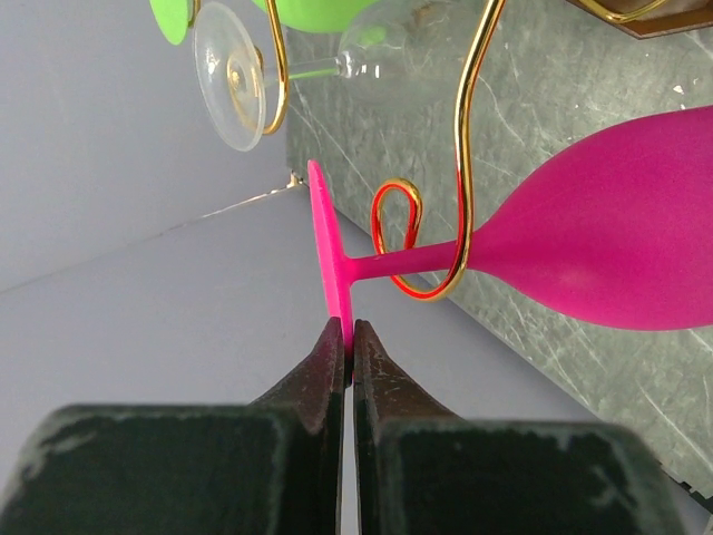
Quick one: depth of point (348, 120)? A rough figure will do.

59 cm

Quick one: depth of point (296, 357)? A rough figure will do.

52 cm

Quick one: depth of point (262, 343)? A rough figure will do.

53 cm

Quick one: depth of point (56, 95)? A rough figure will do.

48 cm

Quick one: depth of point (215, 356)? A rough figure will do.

51 cm

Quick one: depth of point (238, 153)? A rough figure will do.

68 cm

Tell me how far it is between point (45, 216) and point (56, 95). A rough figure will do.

15 cm

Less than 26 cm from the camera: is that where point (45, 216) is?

No

